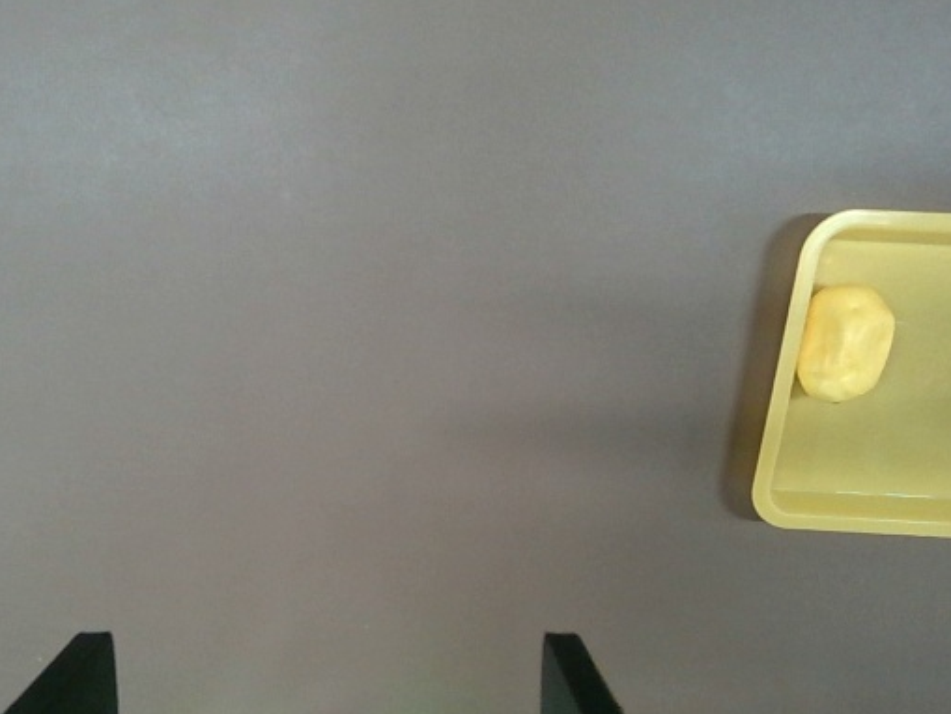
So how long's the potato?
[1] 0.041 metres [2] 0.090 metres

2

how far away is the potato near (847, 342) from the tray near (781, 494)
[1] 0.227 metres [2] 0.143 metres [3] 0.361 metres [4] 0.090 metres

2

